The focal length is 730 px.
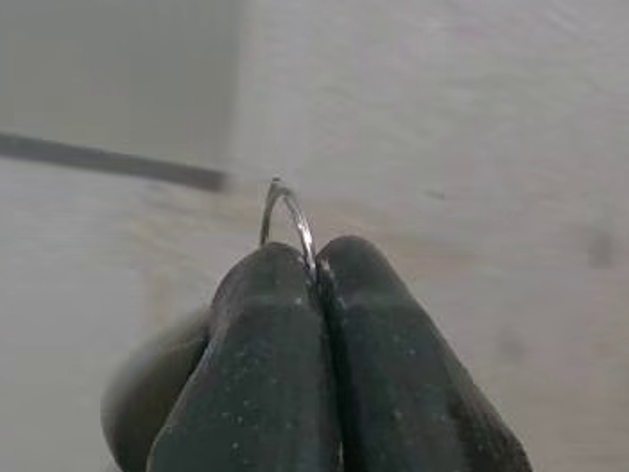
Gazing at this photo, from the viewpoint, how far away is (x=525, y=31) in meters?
0.312

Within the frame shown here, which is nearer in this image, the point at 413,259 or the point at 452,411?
the point at 452,411

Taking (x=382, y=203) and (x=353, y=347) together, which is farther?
(x=382, y=203)

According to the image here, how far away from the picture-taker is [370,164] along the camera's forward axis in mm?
334

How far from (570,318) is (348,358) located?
0.301 m

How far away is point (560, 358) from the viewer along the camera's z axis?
35.5 centimetres

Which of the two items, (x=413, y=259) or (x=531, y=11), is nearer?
(x=531, y=11)

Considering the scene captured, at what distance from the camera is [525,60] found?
0.315 meters

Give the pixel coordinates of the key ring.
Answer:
(287, 214)

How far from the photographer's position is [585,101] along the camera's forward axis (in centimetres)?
31.8

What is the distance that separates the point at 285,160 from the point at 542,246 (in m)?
0.123

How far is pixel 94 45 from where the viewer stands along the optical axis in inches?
12.97

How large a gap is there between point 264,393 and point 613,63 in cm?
29.3

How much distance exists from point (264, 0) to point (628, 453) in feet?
0.904

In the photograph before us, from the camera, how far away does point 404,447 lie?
0.201 ft

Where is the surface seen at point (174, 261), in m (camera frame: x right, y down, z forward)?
(-0.070, 0.012, 0.359)

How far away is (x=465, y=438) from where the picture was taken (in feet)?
0.208

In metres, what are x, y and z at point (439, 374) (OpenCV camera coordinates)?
(0.012, 0.013, 0.069)
